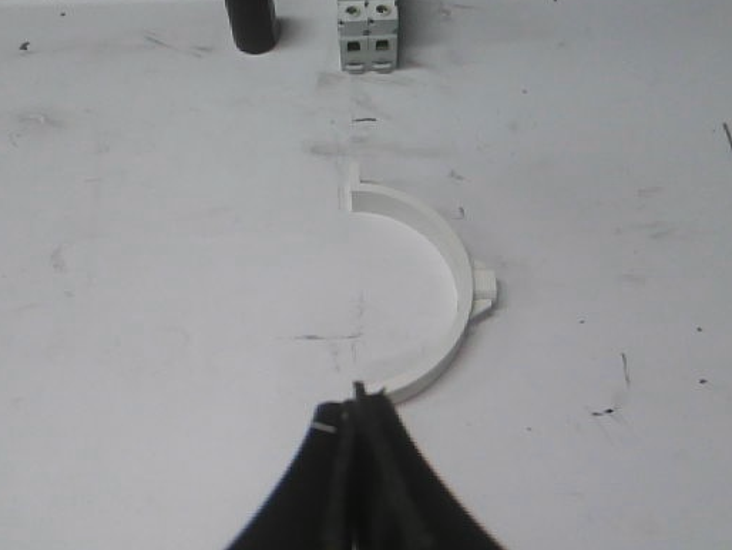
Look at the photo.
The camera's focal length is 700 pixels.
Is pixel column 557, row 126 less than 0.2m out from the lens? No
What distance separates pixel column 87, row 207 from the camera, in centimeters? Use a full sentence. In camera coordinates, pixel column 87, row 207 has a depth of 40.0cm.
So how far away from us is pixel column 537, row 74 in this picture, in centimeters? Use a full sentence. The depth of pixel column 537, row 74 is 44.1cm.
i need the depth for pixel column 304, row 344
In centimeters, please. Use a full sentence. From where the picture was taken, pixel column 304, row 344 is about 35.7cm away.
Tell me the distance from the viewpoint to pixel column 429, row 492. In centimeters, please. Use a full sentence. Pixel column 429, row 492 is at a depth of 8.4cm.
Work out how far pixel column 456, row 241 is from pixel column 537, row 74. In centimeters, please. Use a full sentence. Pixel column 456, row 241 and pixel column 537, row 74 sit about 14.8cm from each other.
